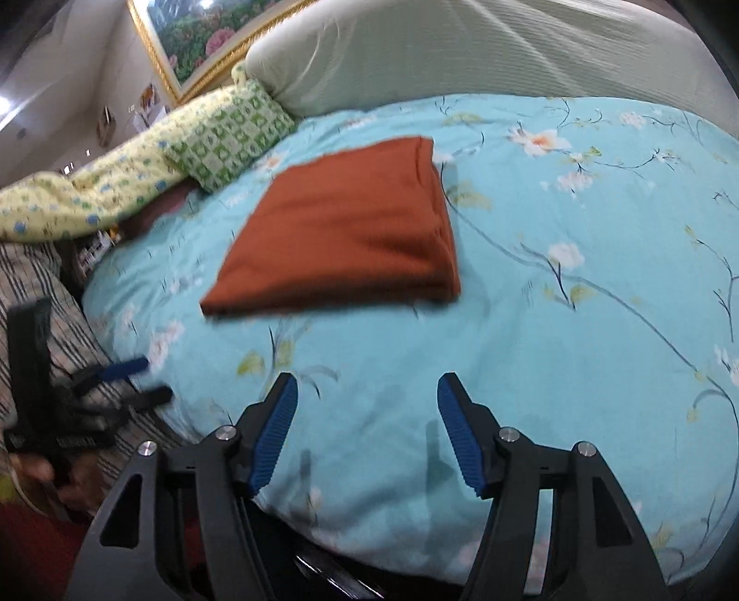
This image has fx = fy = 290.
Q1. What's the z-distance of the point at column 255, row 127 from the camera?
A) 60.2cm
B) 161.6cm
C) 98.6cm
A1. A

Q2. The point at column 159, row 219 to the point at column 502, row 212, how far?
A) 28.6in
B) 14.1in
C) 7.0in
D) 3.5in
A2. A

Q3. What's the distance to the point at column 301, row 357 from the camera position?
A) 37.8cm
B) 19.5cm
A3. B

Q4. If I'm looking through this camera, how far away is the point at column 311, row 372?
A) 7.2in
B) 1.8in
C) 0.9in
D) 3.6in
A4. A

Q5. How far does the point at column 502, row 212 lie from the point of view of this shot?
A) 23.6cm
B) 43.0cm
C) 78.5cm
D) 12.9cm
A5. A

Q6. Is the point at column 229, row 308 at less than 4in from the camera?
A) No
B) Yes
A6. A

